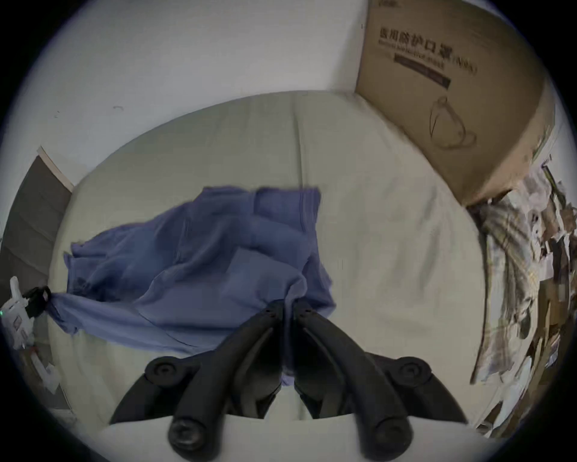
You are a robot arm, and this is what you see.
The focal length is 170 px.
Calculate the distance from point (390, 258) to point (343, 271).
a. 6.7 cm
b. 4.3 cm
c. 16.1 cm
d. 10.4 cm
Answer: a.
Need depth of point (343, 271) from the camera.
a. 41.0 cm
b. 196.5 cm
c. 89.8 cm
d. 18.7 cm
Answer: d.
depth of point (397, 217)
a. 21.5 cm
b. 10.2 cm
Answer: a.
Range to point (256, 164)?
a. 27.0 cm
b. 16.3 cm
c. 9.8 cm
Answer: a.
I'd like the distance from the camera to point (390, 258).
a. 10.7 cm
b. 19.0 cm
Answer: b.
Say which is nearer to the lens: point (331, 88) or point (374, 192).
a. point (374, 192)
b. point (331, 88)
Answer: a.
